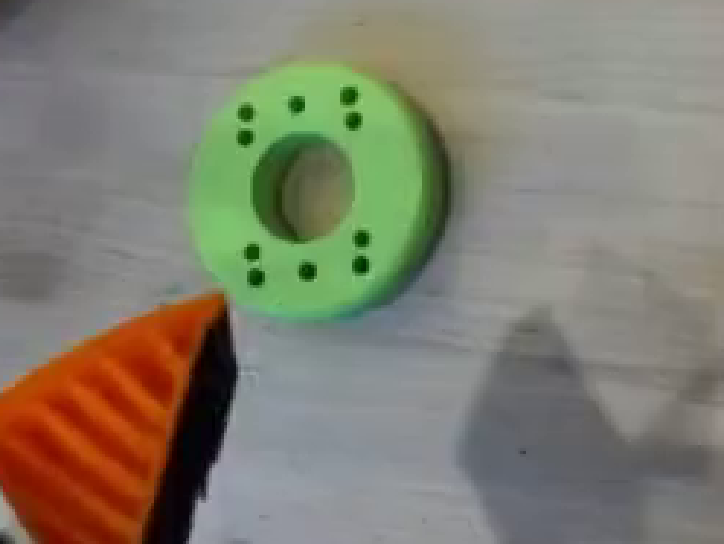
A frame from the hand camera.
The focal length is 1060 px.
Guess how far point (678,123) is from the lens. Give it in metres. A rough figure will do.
Depth: 0.34 m.
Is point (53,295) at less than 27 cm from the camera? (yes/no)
No.
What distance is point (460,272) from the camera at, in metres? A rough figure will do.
It's roughly 0.36 m from the lens.
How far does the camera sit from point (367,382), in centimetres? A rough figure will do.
Roughly 37 cm from the viewpoint.
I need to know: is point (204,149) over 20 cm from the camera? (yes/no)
Yes.
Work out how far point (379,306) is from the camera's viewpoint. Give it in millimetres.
About 363 mm.
